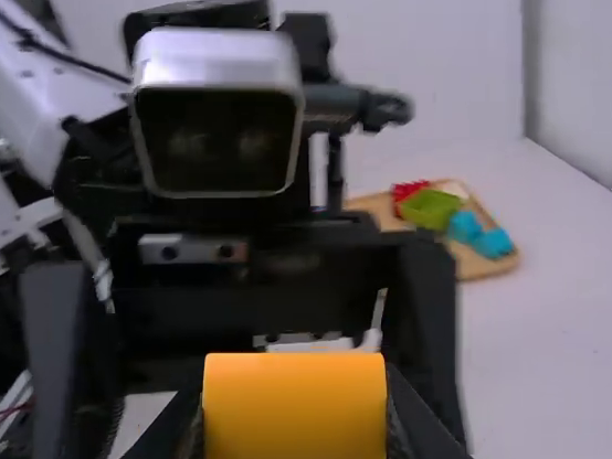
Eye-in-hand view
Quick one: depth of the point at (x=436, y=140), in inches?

The estimated depth of the point at (x=436, y=140) from the camera is 33.5 inches.

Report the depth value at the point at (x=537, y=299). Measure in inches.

Relative to the camera, the point at (x=537, y=299) sits at a depth of 18.7 inches.

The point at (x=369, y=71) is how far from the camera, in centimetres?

The point at (x=369, y=71) lies at roughly 78.0 centimetres from the camera.

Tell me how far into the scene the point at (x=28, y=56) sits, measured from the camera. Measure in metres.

The camera is separated from the point at (x=28, y=56) by 0.239 metres.

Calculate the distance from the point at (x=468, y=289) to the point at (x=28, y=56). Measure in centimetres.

In the real scene, the point at (x=468, y=289) and the point at (x=28, y=56) are separated by 47.4 centimetres, point to point.

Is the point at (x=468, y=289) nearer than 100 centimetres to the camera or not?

yes

